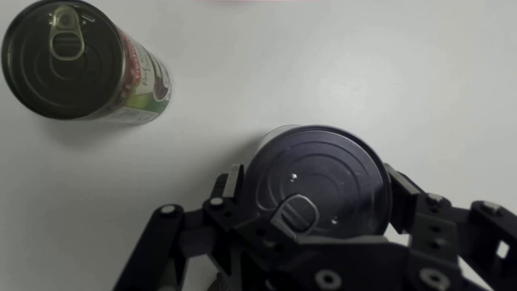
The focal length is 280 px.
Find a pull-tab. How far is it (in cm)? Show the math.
Position in the image: (65, 37)
Opposite edges: (49, 33), (81, 32)
Apparent size = sqrt((81 - 49)**2 + (33 - 32)**2) = 32 px
Physical size ~ 1.8 cm
Distance = focal length * physical size / apparent size = 280 * 1.8 / 32 = 15.8 cm
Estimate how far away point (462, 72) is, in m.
0.281
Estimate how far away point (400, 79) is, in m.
0.280
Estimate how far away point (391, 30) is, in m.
0.278
